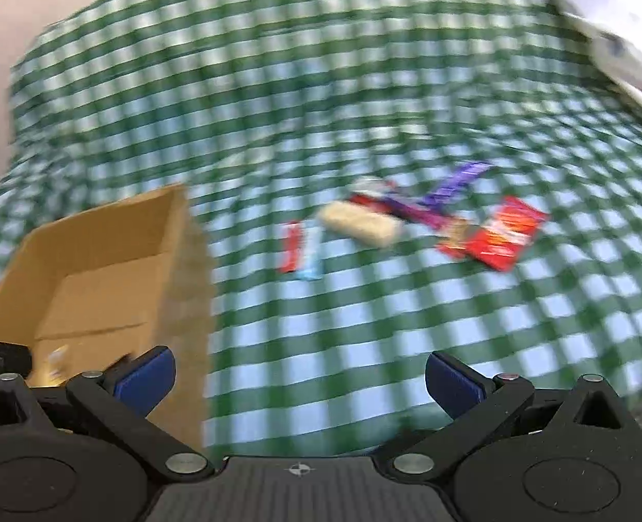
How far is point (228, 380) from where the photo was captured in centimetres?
39.3

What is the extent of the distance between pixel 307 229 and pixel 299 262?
0.065 m

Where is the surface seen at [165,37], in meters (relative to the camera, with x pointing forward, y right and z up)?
(0.613, -0.294, 0.434)

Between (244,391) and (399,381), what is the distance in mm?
157

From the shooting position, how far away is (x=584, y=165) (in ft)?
1.729

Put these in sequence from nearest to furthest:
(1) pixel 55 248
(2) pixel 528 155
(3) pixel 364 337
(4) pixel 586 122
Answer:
(3) pixel 364 337 → (1) pixel 55 248 → (2) pixel 528 155 → (4) pixel 586 122

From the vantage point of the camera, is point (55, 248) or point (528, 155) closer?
point (55, 248)

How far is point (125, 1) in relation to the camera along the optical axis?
1.855 ft

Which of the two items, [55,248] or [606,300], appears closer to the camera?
[606,300]

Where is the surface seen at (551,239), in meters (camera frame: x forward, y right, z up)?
(0.436, 0.298, 0.027)

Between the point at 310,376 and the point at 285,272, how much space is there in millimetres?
160

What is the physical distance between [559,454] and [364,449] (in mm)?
292

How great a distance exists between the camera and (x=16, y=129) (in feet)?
2.133

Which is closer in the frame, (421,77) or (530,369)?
(530,369)

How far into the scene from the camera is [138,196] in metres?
0.474

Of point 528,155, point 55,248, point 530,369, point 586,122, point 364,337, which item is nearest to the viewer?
point 530,369

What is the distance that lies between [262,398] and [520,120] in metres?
0.676

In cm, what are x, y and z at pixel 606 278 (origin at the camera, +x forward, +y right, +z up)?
(37.1, 34.3, -2.0)

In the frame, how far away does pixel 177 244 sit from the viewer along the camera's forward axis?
1.284 feet

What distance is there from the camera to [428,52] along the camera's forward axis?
66.2 centimetres

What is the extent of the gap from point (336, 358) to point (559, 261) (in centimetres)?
29.4

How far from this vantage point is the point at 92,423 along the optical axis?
2.66 inches

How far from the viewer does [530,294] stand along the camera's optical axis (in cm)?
39.0
